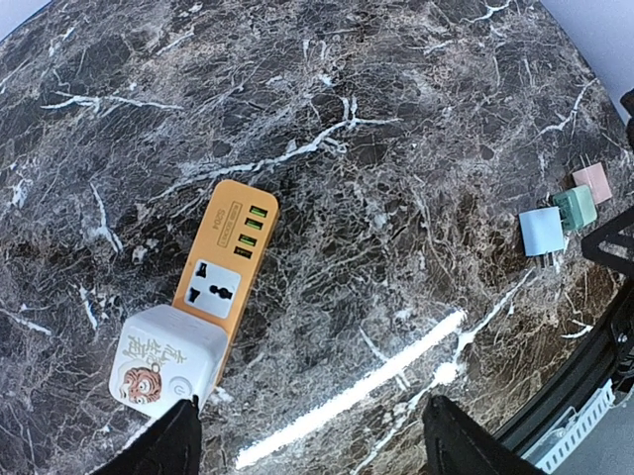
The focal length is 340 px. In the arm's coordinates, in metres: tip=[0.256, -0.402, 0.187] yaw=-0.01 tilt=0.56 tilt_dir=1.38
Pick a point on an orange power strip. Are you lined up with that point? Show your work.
Orange power strip: at (234, 233)
Spot straight below the gripper: (290, 335)
Offset right in the picture ≈ -0.040 m
Offset up in the picture ≈ 0.077 m
Picture right, in the arm's axes = (cos(yaw), sin(yaw)) = (cos(-0.01), sin(-0.01)) = (1.000, -0.010)
Picture up, in the arm's axes = (-sin(yaw), cos(yaw)) = (0.010, 1.000)
Move = offset right * picture right + offset up * picture up = -0.040 * (1.000, -0.010) + 0.077 * (0.010, 1.000) = (-0.039, 0.077) m
Target = tip + move = (0.256, -0.402) + (-0.039, 0.077) = (0.217, -0.325) m
Distance to move = sqrt((-0.039)^2 + 0.077^2) = 0.086 m
Lined up (within 0.02 m)? 0.086 >= 0.02, so no
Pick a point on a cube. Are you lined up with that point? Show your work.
Cube: at (576, 202)
Spot straight below the gripper: (290, 335)
Offset right in the picture ≈ 0.287 m
Offset up in the picture ≈ 0.109 m
Picture right, in the arm's axes = (cos(yaw), sin(yaw)) = (cos(-0.01), sin(-0.01)) = (1.000, -0.010)
Picture up, in the arm's axes = (-sin(yaw), cos(yaw)) = (0.010, 1.000)
Move = offset right * picture right + offset up * picture up = 0.287 * (1.000, -0.010) + 0.109 * (0.010, 1.000) = (0.288, 0.106) m
Target = tip + move = (0.256, -0.402) + (0.288, 0.106) = (0.544, -0.296) m
Distance to move = sqrt(0.288^2 + 0.106^2) = 0.307 m
Lined up (within 0.02 m)? 0.307 >= 0.02, so no
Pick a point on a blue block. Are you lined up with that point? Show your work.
Blue block: at (542, 232)
Spot straight below the gripper: (290, 335)
Offset right in the picture ≈ 0.229 m
Offset up in the picture ≈ 0.078 m
Picture right, in the arm's axes = (cos(yaw), sin(yaw)) = (cos(-0.01), sin(-0.01)) = (1.000, -0.010)
Picture up, in the arm's axes = (-sin(yaw), cos(yaw)) = (0.010, 1.000)
Move = offset right * picture right + offset up * picture up = 0.229 * (1.000, -0.010) + 0.078 * (0.010, 1.000) = (0.230, 0.076) m
Target = tip + move = (0.256, -0.402) + (0.230, 0.076) = (0.486, -0.326) m
Distance to move = sqrt(0.230^2 + 0.076^2) = 0.242 m
Lined up (within 0.02 m)? 0.242 >= 0.02, so no
